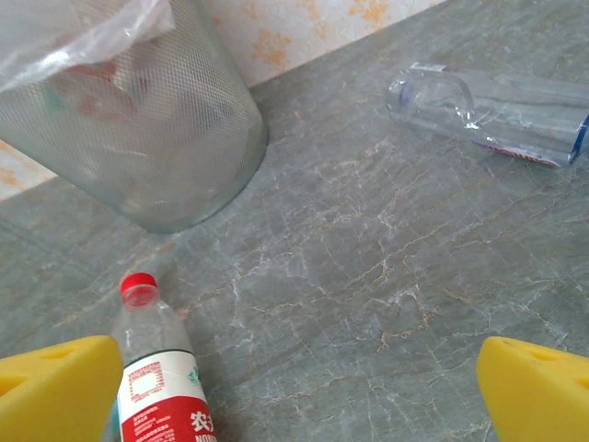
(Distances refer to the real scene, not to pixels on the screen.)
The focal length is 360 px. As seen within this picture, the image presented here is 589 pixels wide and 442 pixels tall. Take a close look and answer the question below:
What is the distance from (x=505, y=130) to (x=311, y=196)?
0.17 metres

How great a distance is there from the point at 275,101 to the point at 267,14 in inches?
4.29

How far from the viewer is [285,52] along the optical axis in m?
0.50

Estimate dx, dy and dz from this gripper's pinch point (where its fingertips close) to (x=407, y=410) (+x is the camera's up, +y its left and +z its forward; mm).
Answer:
(-83, -67, 126)

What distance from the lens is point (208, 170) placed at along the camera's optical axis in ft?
1.20

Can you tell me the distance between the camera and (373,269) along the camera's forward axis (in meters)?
0.28

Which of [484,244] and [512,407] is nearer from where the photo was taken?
[512,407]

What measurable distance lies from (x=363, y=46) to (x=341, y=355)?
389 millimetres

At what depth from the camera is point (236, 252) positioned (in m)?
0.35

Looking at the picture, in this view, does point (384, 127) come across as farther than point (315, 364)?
Yes

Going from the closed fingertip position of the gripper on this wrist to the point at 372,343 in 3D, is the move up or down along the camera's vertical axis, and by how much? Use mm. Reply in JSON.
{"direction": "down", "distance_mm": 52}

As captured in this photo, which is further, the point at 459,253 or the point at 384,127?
the point at 384,127

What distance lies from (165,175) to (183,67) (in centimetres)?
10.1

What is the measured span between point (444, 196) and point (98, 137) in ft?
0.95

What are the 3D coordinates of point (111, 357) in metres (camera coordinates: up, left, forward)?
(-0.035, 0.047, 0.089)

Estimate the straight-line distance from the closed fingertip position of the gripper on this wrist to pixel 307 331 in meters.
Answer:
0.19

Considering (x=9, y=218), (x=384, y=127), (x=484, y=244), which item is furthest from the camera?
(x=9, y=218)

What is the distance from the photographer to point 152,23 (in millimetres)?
252

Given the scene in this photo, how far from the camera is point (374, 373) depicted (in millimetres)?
240

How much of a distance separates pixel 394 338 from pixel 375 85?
0.29 m

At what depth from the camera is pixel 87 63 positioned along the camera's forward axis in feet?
0.78

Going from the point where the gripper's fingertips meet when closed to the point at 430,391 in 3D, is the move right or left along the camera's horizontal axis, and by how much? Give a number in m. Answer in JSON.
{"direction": "right", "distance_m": 0.081}

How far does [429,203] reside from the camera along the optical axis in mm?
294

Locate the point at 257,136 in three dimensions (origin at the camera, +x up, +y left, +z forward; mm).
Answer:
(93, 47, 411)

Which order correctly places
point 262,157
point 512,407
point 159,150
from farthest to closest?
point 262,157, point 159,150, point 512,407

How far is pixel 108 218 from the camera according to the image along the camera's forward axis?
495 millimetres

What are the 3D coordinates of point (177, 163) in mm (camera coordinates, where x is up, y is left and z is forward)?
(52, 116, 344)
